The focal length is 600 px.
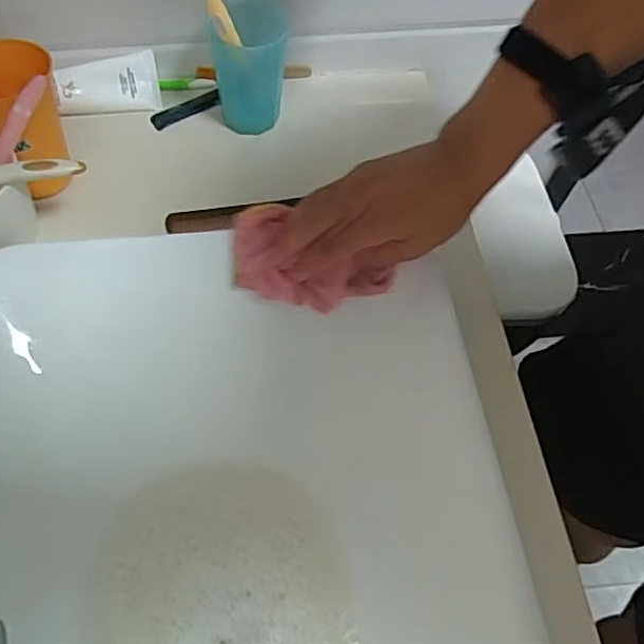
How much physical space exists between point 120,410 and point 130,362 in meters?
0.04

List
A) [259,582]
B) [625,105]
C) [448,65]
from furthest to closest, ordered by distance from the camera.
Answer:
1. [448,65]
2. [259,582]
3. [625,105]

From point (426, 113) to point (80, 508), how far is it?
58.5 cm

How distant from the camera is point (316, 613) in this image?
466 millimetres

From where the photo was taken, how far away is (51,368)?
0.46 m

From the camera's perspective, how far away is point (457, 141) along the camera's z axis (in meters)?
0.45

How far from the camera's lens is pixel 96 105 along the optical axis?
619mm

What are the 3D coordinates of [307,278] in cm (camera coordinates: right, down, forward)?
(-1.3, -3.5, 49.1)

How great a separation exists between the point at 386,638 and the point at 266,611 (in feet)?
0.30

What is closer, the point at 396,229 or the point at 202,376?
the point at 396,229

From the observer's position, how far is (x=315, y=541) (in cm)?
49.0

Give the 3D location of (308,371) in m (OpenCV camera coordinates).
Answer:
(-0.012, 0.042, 0.520)

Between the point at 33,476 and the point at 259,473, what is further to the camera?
the point at 259,473

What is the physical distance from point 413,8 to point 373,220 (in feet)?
1.06

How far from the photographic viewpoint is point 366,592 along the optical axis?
18.62 inches

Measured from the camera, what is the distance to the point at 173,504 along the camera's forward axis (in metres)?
0.49

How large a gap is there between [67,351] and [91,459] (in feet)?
0.28

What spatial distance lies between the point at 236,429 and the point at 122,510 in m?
0.11

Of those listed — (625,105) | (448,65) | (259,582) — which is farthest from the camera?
(448,65)

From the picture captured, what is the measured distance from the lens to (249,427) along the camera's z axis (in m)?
0.51

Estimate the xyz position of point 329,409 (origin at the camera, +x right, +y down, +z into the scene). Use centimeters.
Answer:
(0.6, 7.4, 51.9)

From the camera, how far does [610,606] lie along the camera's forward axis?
1.19 metres

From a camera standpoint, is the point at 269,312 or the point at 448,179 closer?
the point at 448,179
